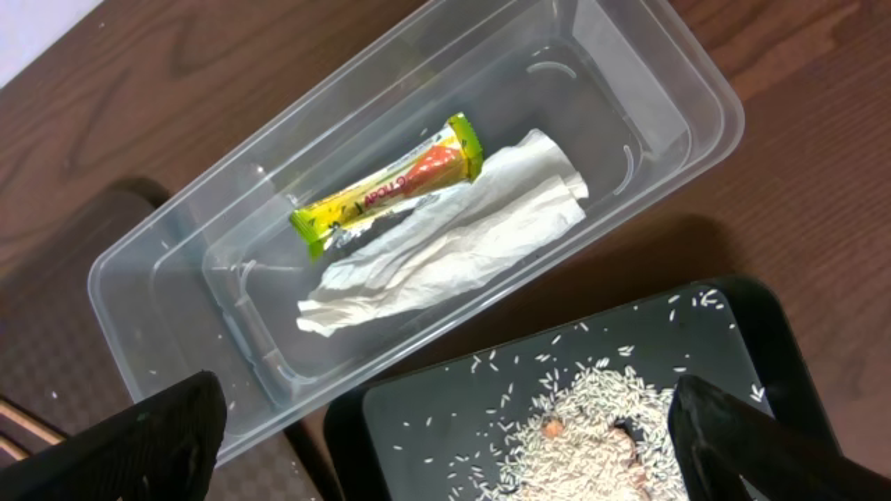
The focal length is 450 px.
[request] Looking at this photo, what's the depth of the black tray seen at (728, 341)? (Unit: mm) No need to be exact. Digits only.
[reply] 269
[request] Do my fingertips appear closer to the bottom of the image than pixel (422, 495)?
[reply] no
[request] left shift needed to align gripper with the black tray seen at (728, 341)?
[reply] no
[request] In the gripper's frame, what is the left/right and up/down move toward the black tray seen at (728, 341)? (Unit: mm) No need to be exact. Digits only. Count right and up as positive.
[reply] 171, -91
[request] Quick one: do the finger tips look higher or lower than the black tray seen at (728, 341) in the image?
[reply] lower
